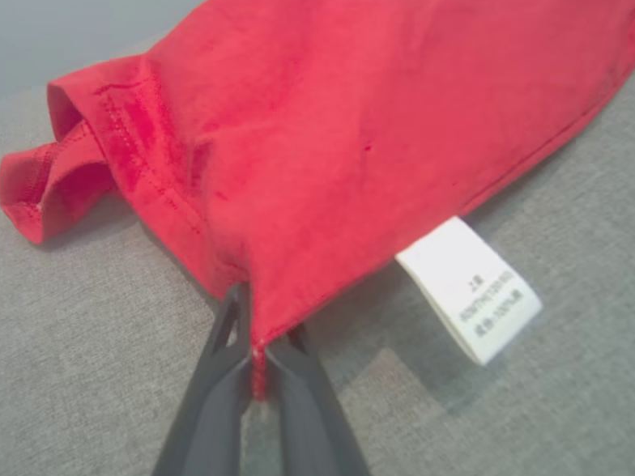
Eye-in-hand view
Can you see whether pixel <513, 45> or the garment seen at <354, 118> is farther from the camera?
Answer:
pixel <513, 45>
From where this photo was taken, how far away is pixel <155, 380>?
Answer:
~12.5 cm
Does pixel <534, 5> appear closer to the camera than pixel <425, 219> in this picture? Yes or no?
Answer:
no
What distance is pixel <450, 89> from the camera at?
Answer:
~14.3 cm
